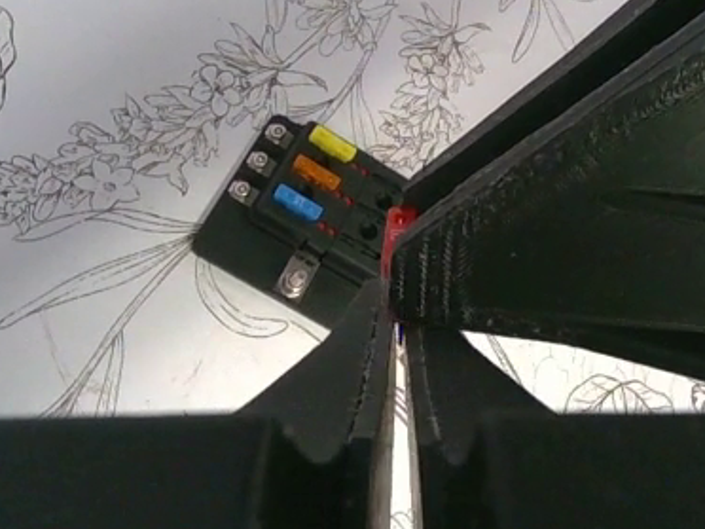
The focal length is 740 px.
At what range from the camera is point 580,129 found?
3.79 inches

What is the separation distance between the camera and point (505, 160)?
10.8 centimetres

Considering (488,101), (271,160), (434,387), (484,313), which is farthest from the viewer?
(488,101)

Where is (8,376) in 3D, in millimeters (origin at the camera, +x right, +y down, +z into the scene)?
(-120, 39, 272)

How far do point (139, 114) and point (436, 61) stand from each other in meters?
0.142

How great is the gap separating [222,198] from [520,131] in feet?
0.658

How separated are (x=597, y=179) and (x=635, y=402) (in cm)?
27.6

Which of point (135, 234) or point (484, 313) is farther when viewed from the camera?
point (135, 234)

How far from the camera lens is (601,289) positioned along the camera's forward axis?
0.108 m

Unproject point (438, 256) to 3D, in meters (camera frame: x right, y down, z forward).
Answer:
(0.013, -0.001, 0.109)

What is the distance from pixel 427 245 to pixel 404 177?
208mm

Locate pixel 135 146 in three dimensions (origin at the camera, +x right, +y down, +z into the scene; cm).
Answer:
(-8.7, -4.8, 30.3)

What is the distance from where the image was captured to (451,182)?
12.7cm

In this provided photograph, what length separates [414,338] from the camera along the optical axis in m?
0.111

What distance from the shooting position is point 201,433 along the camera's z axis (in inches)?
1.41

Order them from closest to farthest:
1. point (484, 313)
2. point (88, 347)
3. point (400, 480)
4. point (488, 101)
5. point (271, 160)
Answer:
1. point (400, 480)
2. point (484, 313)
3. point (88, 347)
4. point (271, 160)
5. point (488, 101)

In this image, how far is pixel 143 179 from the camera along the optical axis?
0.988 feet

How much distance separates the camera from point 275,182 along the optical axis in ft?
0.970

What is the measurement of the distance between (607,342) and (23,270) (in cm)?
23.5

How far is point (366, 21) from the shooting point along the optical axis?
1.142ft

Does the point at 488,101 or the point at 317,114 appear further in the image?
the point at 488,101

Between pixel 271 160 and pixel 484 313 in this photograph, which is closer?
pixel 484 313

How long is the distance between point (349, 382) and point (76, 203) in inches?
8.94
